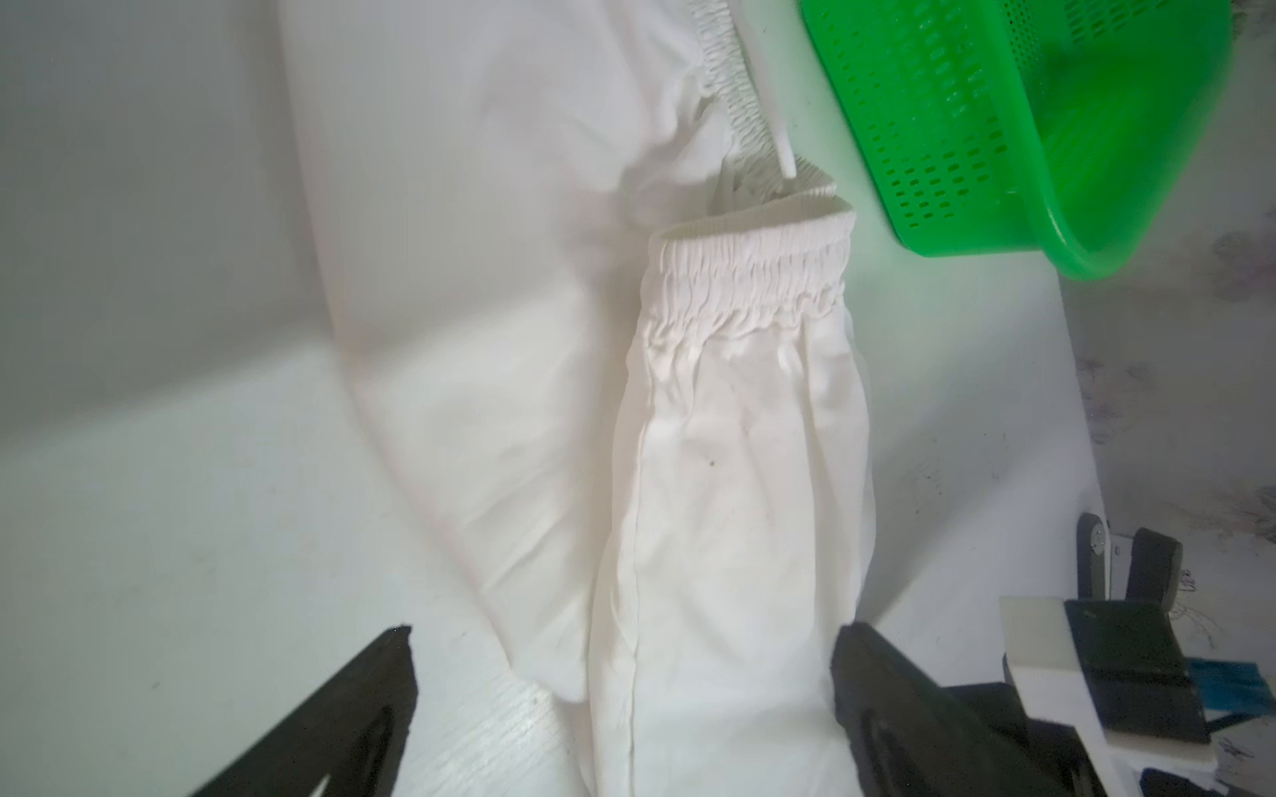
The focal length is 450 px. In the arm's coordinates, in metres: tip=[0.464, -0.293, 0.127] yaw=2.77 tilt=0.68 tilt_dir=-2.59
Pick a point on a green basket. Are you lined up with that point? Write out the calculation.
Green basket: at (1025, 111)
Where the gripper would land if lowered straight down: (524, 532)
Offset right in the image ≈ 0.212 m
Offset up in the image ≈ 0.180 m
Image right, in the arm's axes = (cos(yaw), sin(yaw)) = (cos(2.77), sin(2.77)) = (-0.932, 0.363)
Image up, in the arm's axes = (-sin(yaw), cos(yaw)) = (-0.363, -0.932)
Move = offset right × image right + offset up × image up = 0.212 × (-0.932, 0.363) + 0.180 × (-0.363, -0.932) = (-0.263, -0.091) m
New position = tip + move = (0.464, -0.293) + (-0.263, -0.091) = (0.201, -0.384) m
Distance to move = √((-0.263)² + (-0.091)²) = 0.278 m
Lined up (within 0.02 m)? 0.278 ≥ 0.02, so no
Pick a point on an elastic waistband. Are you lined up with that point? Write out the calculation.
Elastic waistband: at (746, 269)
Where the gripper would land if lowered straight down: (524, 532)
Offset right in the image ≈ 0.073 m
Offset up in the image ≈ 0.100 m
Image right, in the arm's axes = (cos(yaw), sin(yaw)) = (cos(2.77), sin(2.77)) = (-0.932, 0.363)
Image up, in the arm's axes = (-sin(yaw), cos(yaw)) = (-0.363, -0.932)
Move = offset right × image right + offset up × image up = 0.073 × (-0.932, 0.363) + 0.100 × (-0.363, -0.932) = (-0.104, -0.067) m
New position = tip + move = (0.464, -0.293) + (-0.104, -0.067) = (0.360, -0.360) m
Distance to move = √((-0.104)² + (-0.067)²) = 0.124 m
Lined up (within 0.02 m)? 0.124 ≥ 0.02, so no
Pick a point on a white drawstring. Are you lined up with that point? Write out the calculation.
White drawstring: at (751, 42)
Where the gripper would land if lowered straight down: (524, 532)
Offset right in the image ≈ 0.126 m
Offset up in the image ≈ 0.249 m
Image right, in the arm's axes = (cos(yaw), sin(yaw)) = (cos(2.77), sin(2.77)) = (-0.932, 0.363)
Image up, in the arm's axes = (-sin(yaw), cos(yaw)) = (-0.363, -0.932)
Move = offset right × image right + offset up × image up = 0.126 × (-0.932, 0.363) + 0.249 × (-0.363, -0.932) = (-0.208, -0.186) m
New position = tip + move = (0.464, -0.293) + (-0.208, -0.186) = (0.256, -0.479) m
Distance to move = √((-0.208)² + (-0.186)²) = 0.279 m
Lined up (within 0.02 m)? 0.279 ≥ 0.02, so no
